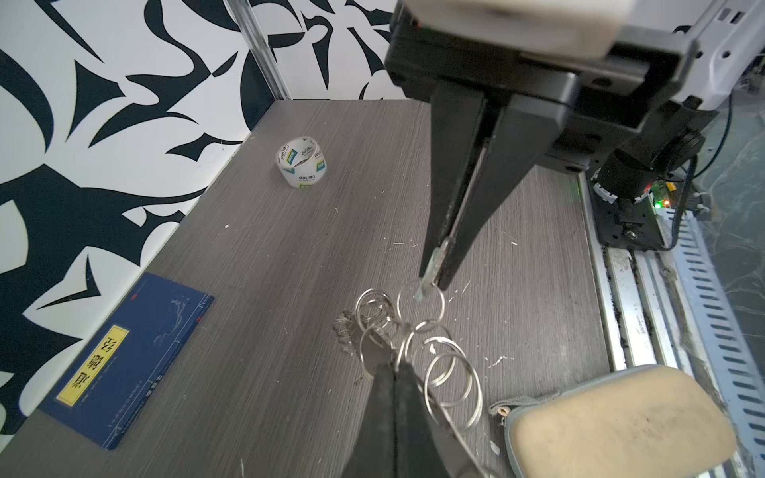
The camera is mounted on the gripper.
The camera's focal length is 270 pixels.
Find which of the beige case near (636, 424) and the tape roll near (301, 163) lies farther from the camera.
The tape roll.

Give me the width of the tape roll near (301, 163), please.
8.1 cm.

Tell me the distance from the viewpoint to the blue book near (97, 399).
34.4 cm.

